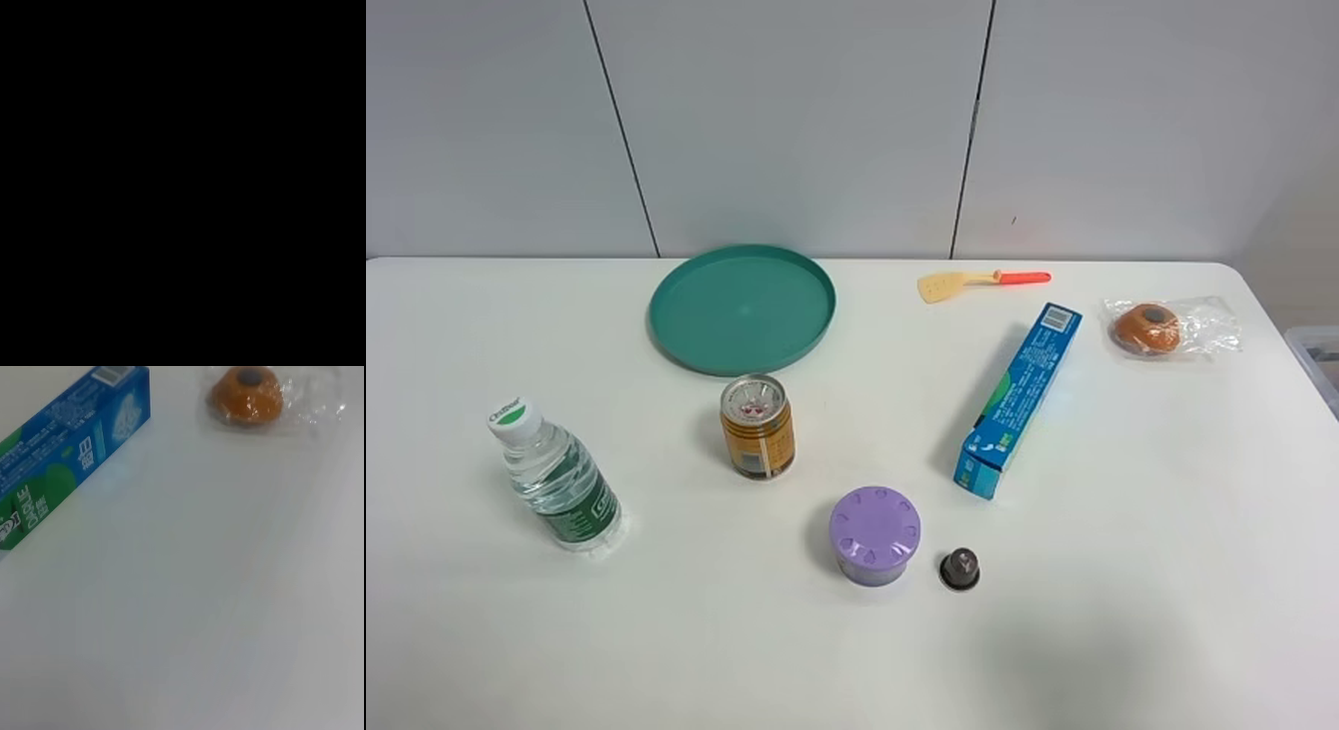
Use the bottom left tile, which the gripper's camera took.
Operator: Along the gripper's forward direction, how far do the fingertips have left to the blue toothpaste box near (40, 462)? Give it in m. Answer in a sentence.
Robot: The along-axis distance from the fingertips to the blue toothpaste box near (40, 462) works out to 0.319m.
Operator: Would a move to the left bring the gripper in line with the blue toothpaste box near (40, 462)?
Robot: yes
